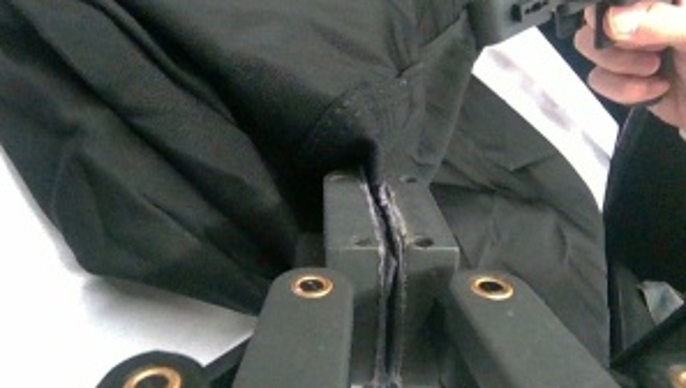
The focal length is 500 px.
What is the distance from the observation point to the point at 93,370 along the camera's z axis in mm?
97

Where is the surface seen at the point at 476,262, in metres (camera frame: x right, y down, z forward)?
(0.047, 0.024, 0.181)

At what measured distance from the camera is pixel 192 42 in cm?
11.5

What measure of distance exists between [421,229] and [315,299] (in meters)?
0.025

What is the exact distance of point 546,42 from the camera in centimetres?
40.1

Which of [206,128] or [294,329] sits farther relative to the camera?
[206,128]

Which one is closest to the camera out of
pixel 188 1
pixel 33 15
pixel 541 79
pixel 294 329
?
pixel 294 329

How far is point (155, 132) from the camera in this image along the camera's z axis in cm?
9.7

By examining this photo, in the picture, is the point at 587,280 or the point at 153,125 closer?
the point at 153,125

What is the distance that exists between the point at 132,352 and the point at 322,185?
0.056m

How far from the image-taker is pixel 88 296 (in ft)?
0.328

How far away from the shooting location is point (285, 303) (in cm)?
6.9

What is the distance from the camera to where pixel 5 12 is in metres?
0.091

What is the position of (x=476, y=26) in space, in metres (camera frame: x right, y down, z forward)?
(0.062, -0.078, 0.232)

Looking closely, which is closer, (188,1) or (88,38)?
(88,38)

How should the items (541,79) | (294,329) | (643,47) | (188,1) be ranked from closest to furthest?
(294,329) < (188,1) < (643,47) < (541,79)

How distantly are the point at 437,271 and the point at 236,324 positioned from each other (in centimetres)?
4.2

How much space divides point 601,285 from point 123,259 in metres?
0.211

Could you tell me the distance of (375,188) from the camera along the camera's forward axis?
4.33 inches

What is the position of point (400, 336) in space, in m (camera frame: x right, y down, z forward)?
(0.009, 0.023, 0.084)

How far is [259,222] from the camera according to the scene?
0.337 feet

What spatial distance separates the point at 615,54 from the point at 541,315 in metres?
0.268
